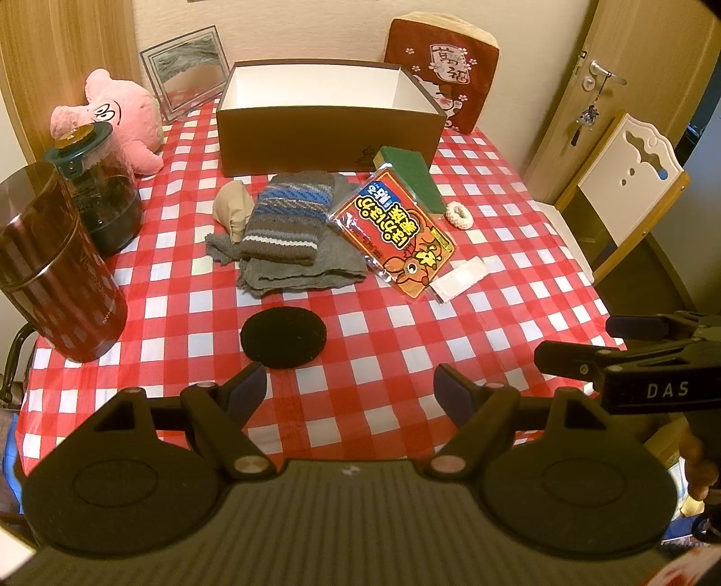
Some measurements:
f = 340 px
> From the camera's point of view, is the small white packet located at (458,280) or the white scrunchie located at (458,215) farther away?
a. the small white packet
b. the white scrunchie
b
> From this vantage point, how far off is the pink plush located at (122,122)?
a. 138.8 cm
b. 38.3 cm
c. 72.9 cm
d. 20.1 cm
b
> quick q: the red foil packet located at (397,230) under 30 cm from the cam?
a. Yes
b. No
b
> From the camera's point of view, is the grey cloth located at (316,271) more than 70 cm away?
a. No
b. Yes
a
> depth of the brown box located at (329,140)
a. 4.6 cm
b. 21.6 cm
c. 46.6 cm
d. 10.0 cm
c
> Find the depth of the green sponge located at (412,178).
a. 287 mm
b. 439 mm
b
